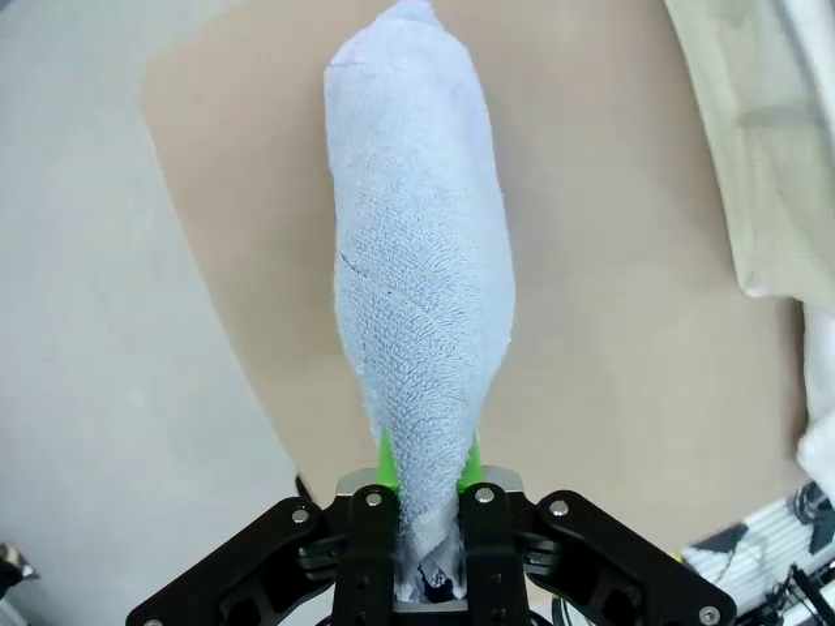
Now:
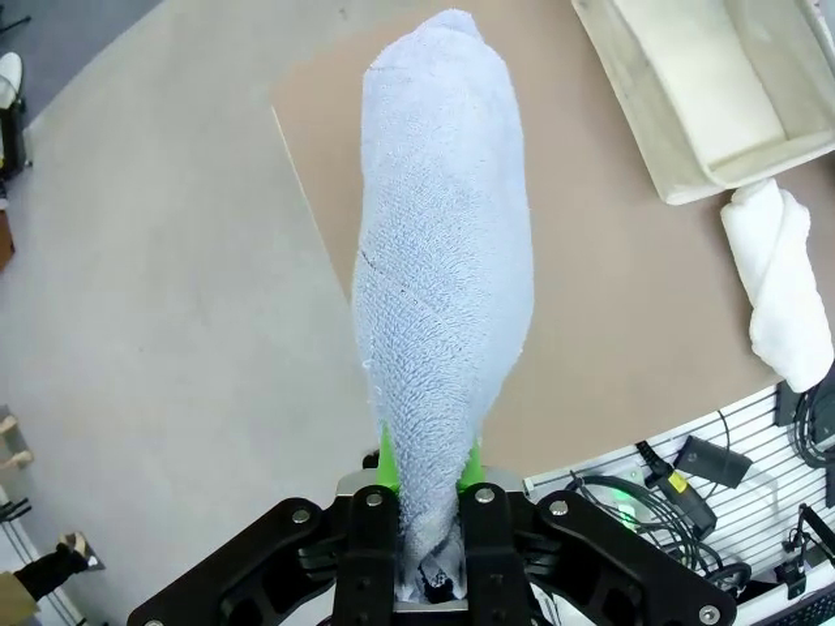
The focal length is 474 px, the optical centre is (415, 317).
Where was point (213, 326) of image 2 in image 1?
[121, 331]
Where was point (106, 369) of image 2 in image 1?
[14, 377]
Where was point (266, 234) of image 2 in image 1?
[177, 225]
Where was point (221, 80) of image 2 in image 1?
[127, 41]
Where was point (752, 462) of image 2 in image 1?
[748, 526]
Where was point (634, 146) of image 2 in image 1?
[720, 207]
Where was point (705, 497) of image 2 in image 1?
[697, 563]
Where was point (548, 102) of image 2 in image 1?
[610, 126]
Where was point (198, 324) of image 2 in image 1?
[106, 328]
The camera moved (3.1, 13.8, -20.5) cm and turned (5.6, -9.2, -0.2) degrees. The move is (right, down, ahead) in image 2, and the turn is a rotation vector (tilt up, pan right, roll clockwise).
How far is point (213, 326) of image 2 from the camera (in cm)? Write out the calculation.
Match in image 1: (121, 331)
Lens distortion: too large to triangulate
Depth ≈ 159.9 cm
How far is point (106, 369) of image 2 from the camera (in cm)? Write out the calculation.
Match in image 1: (14, 377)
Lens distortion: too large to triangulate
Depth ≈ 175.7 cm
